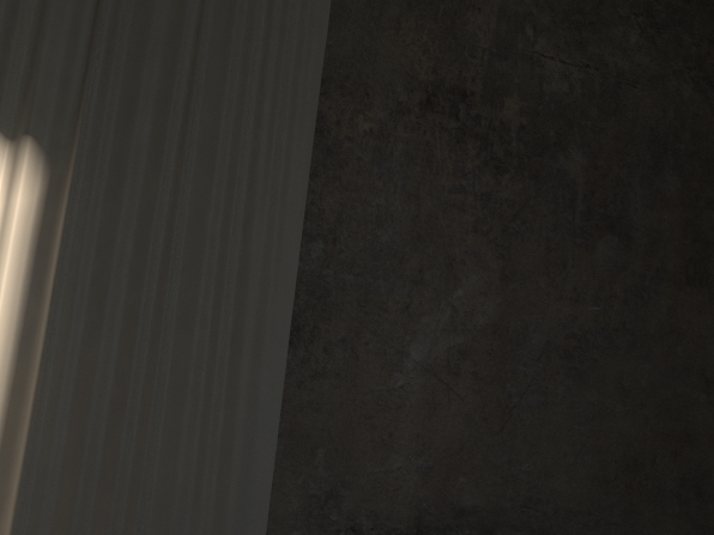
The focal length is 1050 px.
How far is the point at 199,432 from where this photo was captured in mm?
6930

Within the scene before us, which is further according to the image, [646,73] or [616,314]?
[646,73]

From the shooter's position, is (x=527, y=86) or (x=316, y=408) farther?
(x=527, y=86)

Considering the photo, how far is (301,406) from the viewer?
7.36m

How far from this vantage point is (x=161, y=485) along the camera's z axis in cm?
676

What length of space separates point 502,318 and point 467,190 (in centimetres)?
104

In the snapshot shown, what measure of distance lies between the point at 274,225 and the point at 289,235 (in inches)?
4.8

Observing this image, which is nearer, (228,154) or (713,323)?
(228,154)

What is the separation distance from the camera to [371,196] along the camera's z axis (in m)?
8.02

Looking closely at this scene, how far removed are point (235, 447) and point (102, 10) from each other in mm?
3163

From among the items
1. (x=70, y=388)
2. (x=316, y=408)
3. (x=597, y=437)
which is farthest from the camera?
(x=597, y=437)

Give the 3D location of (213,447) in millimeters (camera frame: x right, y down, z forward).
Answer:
(-955, 1194, 6927)

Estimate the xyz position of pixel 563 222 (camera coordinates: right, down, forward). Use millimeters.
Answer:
(1638, -351, 8453)

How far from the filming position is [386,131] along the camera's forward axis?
8222 mm

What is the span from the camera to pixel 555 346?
26.6ft

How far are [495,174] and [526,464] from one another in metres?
2.30

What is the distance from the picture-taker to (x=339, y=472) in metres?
7.29

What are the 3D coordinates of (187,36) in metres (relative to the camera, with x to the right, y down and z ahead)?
(-1.20, -1.62, 7.77)

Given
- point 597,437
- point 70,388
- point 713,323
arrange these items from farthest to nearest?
point 713,323, point 597,437, point 70,388

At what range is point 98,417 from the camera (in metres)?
6.75

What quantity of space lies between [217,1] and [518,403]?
3680mm

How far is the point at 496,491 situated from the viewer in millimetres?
7593

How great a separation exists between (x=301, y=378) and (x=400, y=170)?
6.01ft
